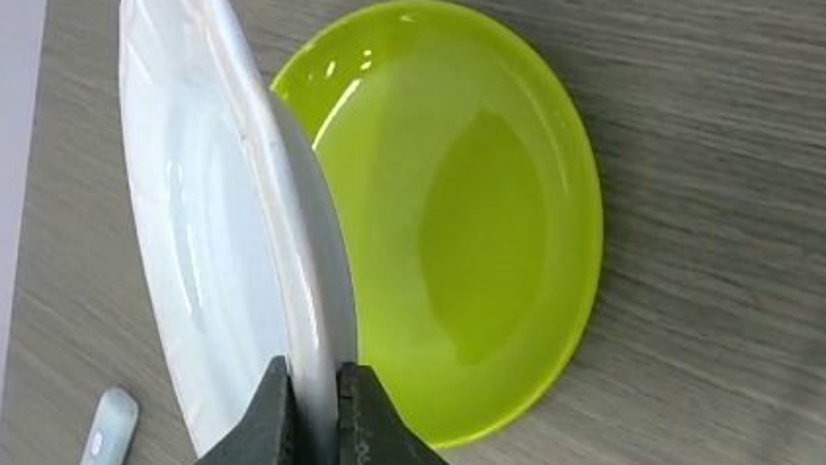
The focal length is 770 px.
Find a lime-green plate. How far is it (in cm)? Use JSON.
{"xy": [446, 131], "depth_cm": 25.2}
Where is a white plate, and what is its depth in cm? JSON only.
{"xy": [237, 229], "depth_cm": 18.7}
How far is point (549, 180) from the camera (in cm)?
23.0
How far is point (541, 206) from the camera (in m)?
0.233
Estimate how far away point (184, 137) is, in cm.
19.6
